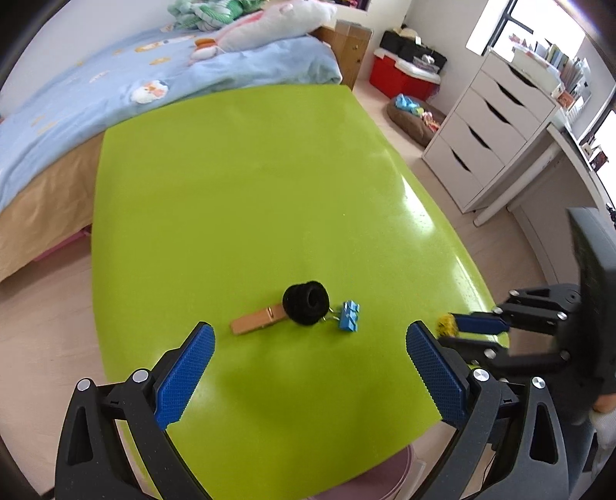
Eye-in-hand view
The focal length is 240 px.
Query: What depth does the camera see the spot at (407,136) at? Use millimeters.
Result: Around 1067 millimeters
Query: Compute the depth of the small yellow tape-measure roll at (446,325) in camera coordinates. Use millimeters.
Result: Around 158 millimeters
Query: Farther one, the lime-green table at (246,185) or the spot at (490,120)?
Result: The spot at (490,120)
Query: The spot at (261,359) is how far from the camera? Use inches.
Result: Around 7.1 inches
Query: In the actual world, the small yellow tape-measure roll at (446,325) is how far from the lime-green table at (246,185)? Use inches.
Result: Around 9.5 inches
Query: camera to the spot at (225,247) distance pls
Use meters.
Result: Around 0.215 meters
